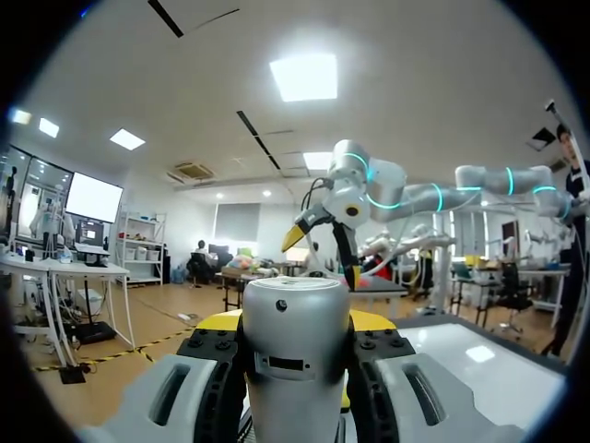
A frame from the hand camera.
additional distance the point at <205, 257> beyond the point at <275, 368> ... 4742 millimeters
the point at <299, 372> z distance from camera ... 67 millimeters
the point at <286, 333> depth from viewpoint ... 70 millimeters
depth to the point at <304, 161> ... 3397 millimeters
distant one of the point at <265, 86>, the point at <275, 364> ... the point at <265, 86>
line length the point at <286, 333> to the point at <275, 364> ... 17 millimeters
